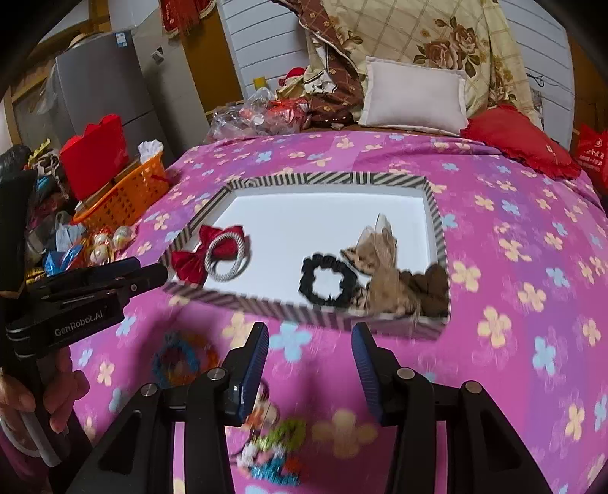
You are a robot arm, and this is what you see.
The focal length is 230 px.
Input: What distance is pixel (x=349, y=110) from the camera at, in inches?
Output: Pixel (x=349, y=110) sits about 28.2 inches away.
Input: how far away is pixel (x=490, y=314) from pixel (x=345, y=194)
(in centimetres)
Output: Close to 25.6 centimetres.
